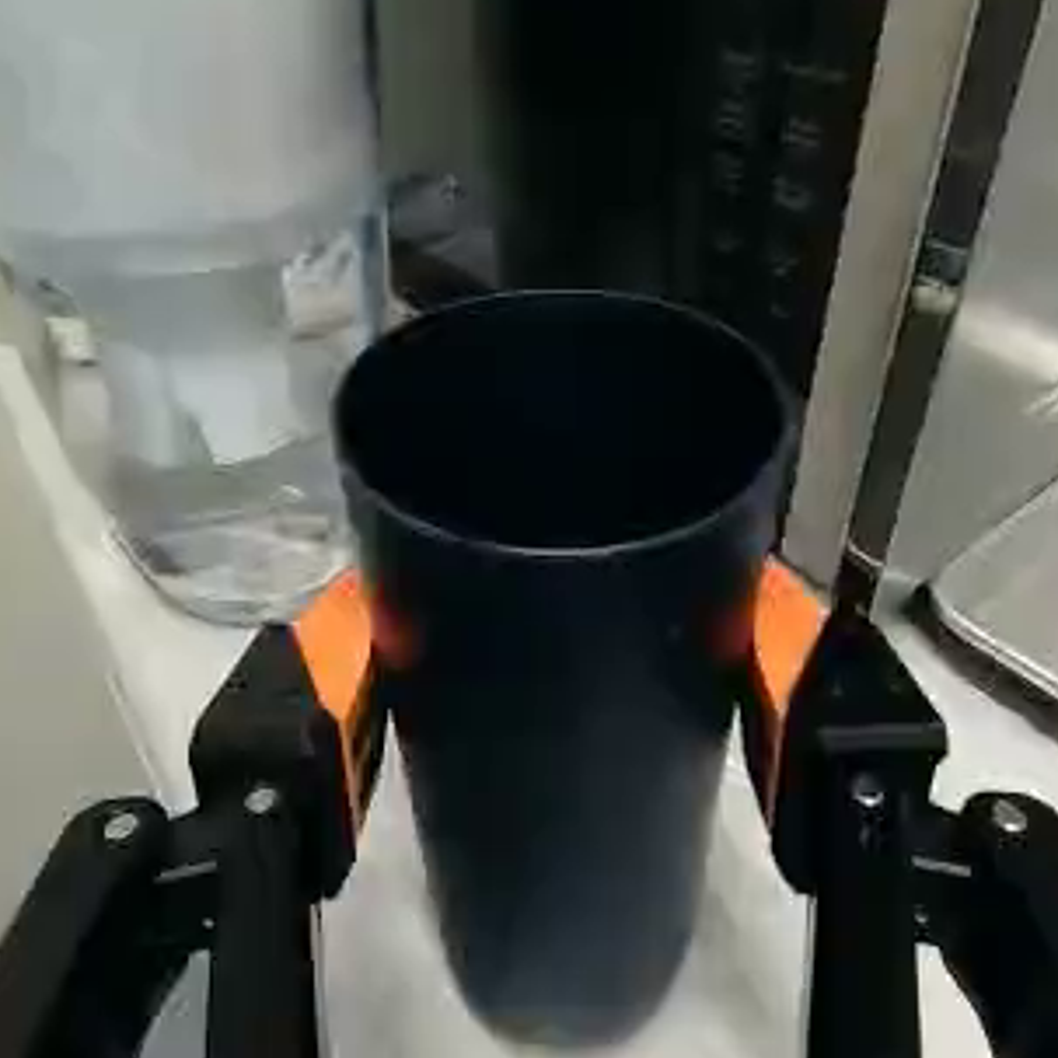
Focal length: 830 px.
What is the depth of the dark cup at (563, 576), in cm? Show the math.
Actual size ~ 17.0 cm
Edge pixels: (563, 295), (563, 1042)
Size in the image = 1042 - 295 = 747 px
Distance = focal length * actual size / size in the image = 830 * 17.0 / 747 = 18.9 cm
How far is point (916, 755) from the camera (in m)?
0.124
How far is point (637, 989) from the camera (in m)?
0.184
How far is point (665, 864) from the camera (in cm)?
15.7
